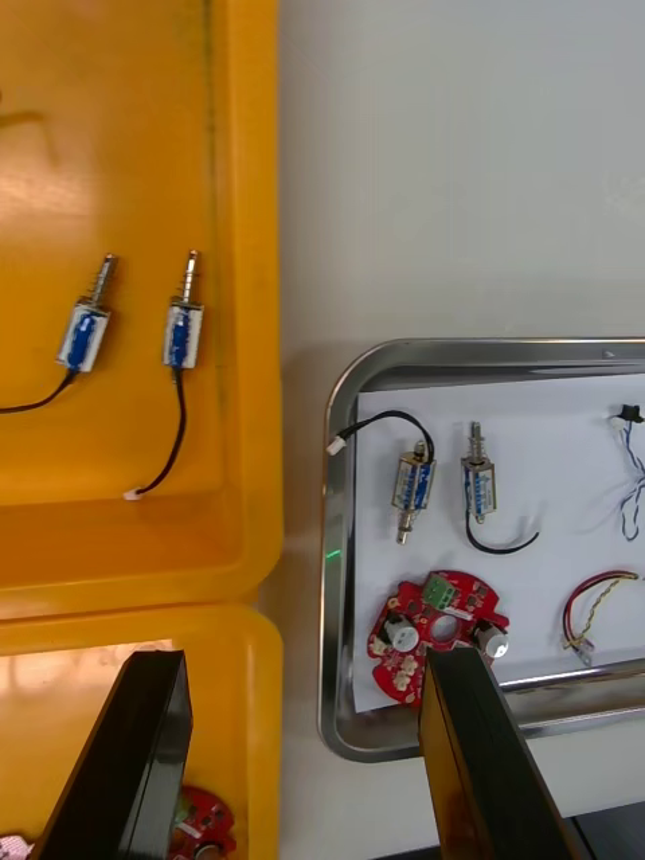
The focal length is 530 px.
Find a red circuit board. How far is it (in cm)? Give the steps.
Pixel: (403, 679)
Edge pixels: (374, 675), (482, 581)
Size in pixels = √((482 - 374)² + (675 - 581)²) = 143 px
True size ≈ 8.7 cm
Depth = focal length · true size / size in pixels = 530 · 8.7 / 143 = 32.2 cm
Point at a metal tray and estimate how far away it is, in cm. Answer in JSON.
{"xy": [538, 706], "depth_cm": 34.6}
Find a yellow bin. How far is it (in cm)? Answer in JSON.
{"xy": [148, 136], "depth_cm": 22.5}
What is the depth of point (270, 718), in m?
0.246
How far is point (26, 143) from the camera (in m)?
0.217
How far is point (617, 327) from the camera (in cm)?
30.0
